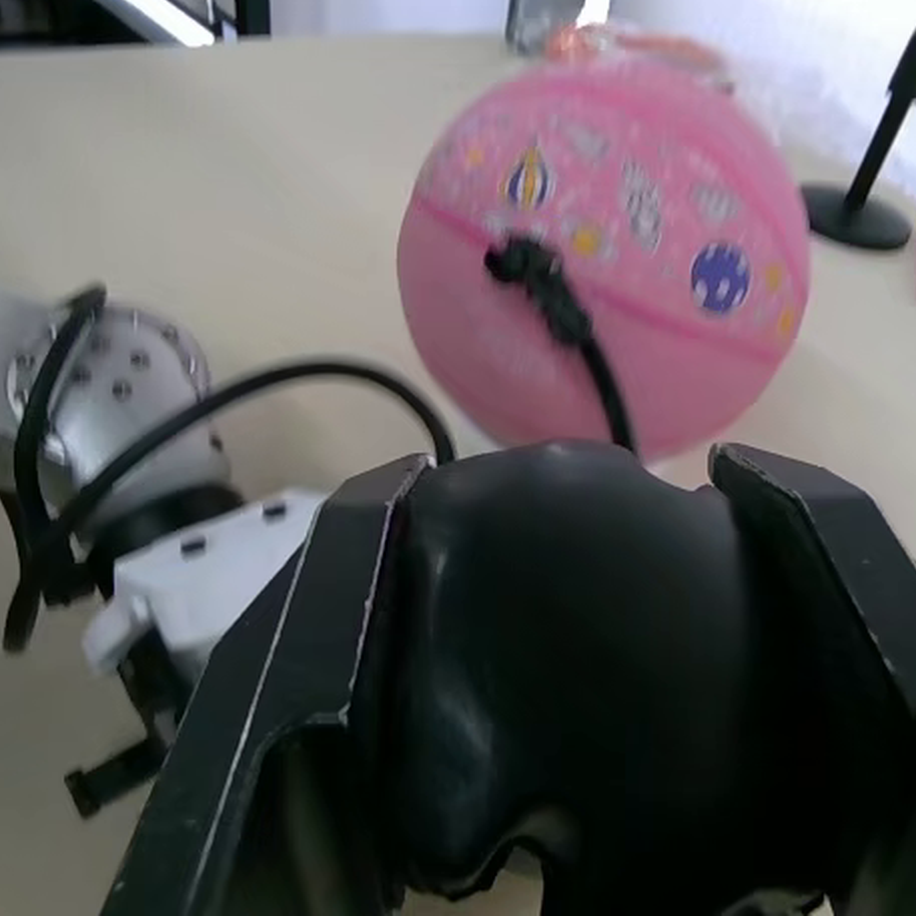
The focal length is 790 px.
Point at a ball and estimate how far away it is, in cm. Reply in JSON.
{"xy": [610, 257], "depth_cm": 26.3}
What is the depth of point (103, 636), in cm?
19.4
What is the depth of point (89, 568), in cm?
21.5
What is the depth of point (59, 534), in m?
0.20
